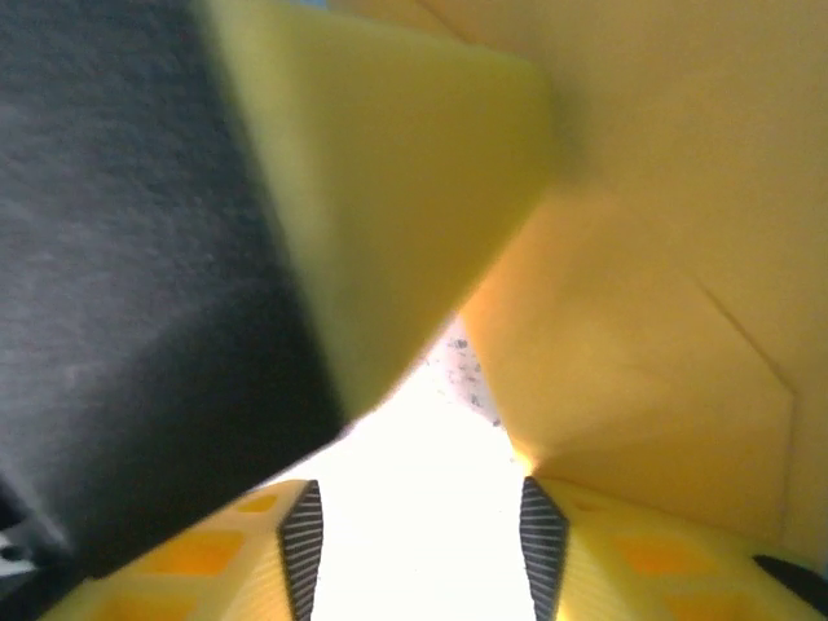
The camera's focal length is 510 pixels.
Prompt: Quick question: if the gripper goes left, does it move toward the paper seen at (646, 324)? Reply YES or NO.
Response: NO

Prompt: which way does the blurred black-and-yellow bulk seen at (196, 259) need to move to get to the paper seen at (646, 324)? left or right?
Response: right

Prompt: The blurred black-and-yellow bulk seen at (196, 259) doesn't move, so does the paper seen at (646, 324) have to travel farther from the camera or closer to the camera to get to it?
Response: closer

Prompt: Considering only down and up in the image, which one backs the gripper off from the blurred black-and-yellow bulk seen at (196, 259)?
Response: down

